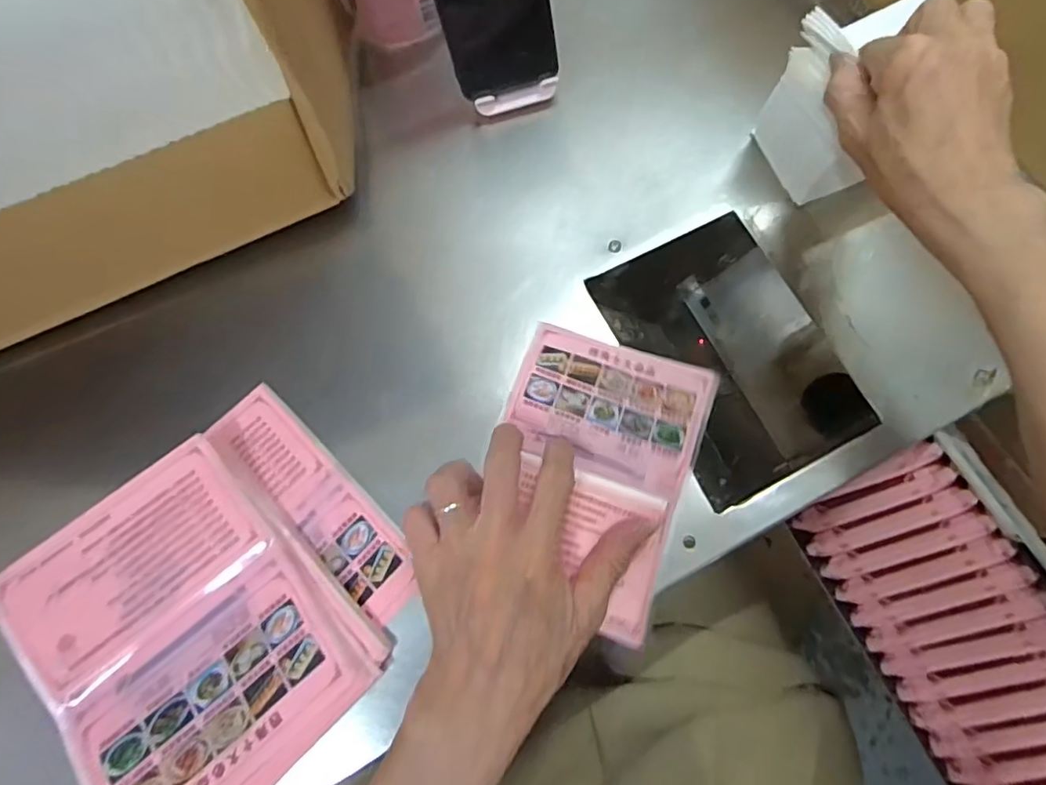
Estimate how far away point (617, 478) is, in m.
0.333
